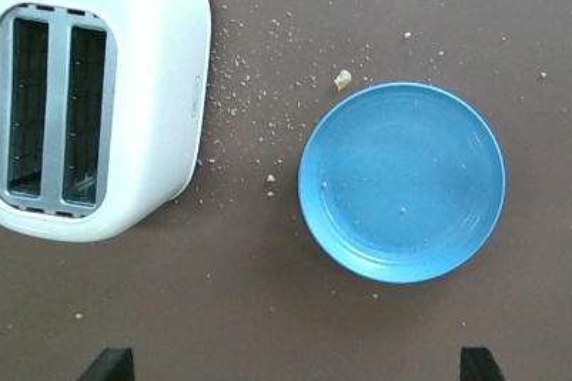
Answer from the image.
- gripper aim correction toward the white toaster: 0.17 m to the left, then 0.09 m up.
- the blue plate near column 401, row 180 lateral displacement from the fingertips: 0.08 m to the right.
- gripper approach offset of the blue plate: 0.38 m.
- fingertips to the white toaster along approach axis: 0.25 m.
